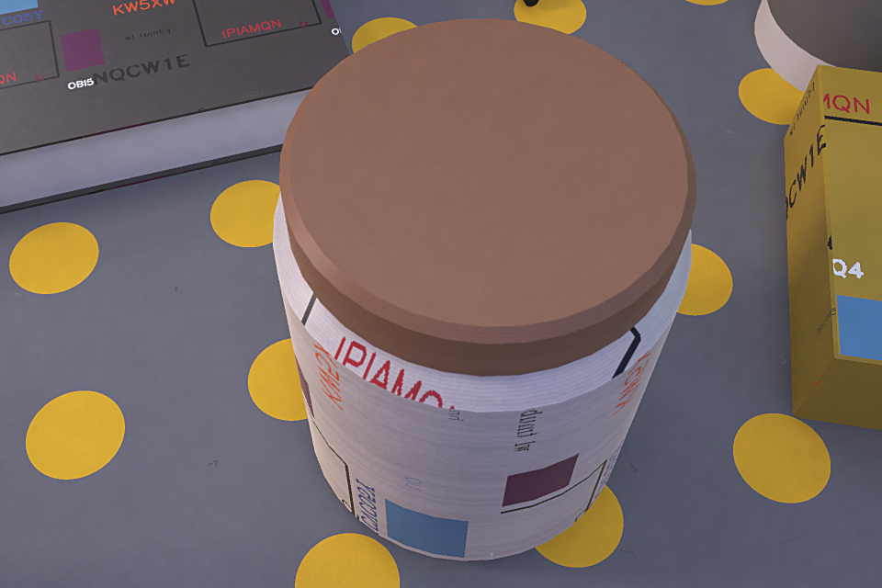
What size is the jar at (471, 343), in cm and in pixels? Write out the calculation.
Real size ~ 12.3 cm
Endpoints: (450, 558), (504, 20)
Apparent size = sqrt((504 - 450)**2 + (558 - 20)**2) = 541 px
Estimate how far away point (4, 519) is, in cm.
25.3
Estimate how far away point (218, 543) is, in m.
0.250
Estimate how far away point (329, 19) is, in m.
0.315
